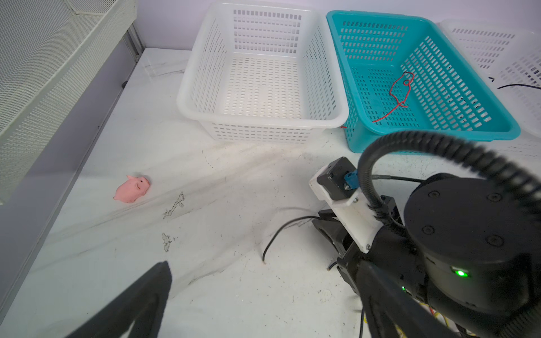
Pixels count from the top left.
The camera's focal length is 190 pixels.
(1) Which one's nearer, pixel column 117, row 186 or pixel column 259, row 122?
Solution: pixel column 259, row 122
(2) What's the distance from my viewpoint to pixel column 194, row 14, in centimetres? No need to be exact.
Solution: ~48 cm
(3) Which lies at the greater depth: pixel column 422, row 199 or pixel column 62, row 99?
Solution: pixel column 62, row 99
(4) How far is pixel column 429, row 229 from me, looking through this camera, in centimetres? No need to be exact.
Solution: ~12 cm
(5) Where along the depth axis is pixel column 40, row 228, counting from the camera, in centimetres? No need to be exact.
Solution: ~30 cm
